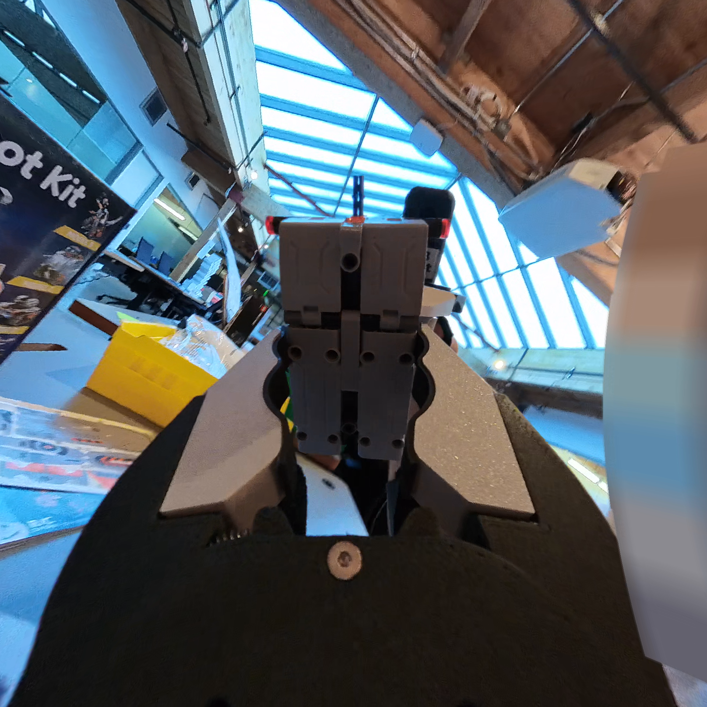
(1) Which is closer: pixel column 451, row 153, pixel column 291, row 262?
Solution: pixel column 291, row 262
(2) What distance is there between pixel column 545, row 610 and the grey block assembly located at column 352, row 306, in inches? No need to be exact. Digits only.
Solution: 4
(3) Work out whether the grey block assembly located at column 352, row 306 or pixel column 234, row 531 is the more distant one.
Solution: grey block assembly located at column 352, row 306
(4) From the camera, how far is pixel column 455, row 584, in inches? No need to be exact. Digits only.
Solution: 2
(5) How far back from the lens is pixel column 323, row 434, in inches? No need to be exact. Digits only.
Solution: 6
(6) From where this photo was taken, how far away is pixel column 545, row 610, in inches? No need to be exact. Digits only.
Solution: 2
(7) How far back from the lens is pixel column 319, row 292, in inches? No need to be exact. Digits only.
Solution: 5
